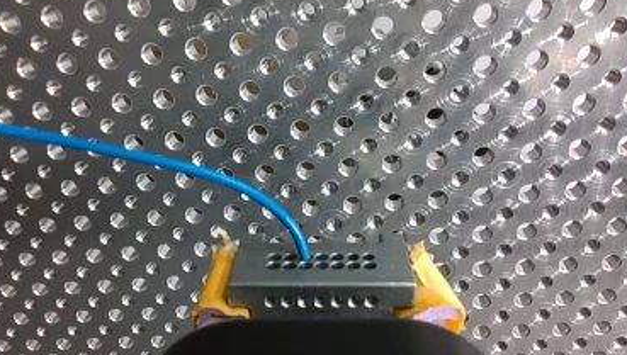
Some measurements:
<question>Guess how far the spot at (332, 107) is from the lens. A rough figure will do.</question>
<answer>23 cm, roughly.</answer>
<question>From where this photo was taken, how far away is the spot at (337, 158)? A rough figure will do.</question>
<answer>It's 24 cm away.</answer>
<question>How do the spot at (440, 291) and the spot at (238, 29) compare, which is closer to the camera?</question>
<answer>The spot at (440, 291), I think.</answer>
<question>Which would the camera see as farther away: the spot at (33, 214) or the spot at (133, 5)?</question>
<answer>The spot at (33, 214), it's more distant.</answer>
<question>depth of the spot at (233, 36)
A rough figure will do.</question>
<answer>About 22 cm.</answer>
